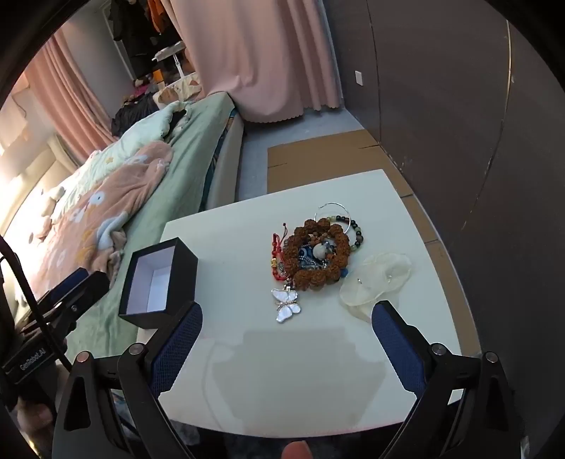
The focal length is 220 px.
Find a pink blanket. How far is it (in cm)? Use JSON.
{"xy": [124, 193], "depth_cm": 48.8}
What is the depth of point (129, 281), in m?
0.265
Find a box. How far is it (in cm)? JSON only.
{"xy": [159, 284], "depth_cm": 30.9}
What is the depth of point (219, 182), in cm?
77.9
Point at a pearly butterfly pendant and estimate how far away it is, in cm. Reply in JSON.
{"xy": [287, 297], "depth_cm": 24.7}
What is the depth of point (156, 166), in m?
0.565
